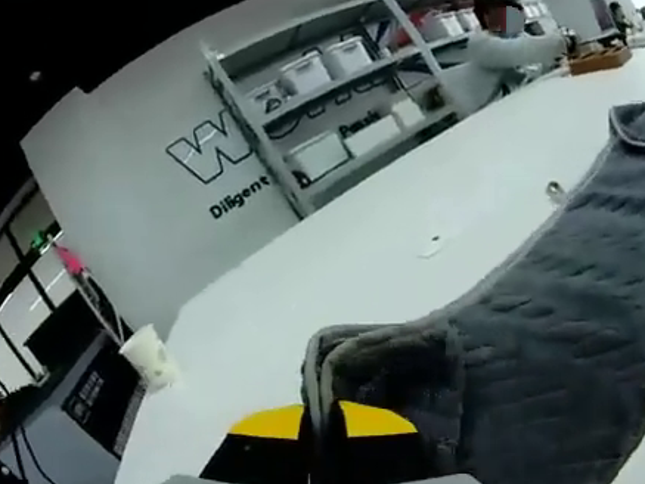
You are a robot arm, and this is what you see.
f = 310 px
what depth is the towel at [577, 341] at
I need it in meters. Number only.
0.12

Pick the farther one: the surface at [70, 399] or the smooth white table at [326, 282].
surface at [70, 399]

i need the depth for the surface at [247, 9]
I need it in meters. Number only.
2.32

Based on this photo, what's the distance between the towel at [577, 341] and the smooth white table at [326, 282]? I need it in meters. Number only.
0.33

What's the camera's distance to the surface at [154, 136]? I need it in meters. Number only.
2.20

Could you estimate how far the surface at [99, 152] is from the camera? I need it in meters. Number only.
2.01

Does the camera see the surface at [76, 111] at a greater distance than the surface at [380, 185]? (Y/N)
Y.

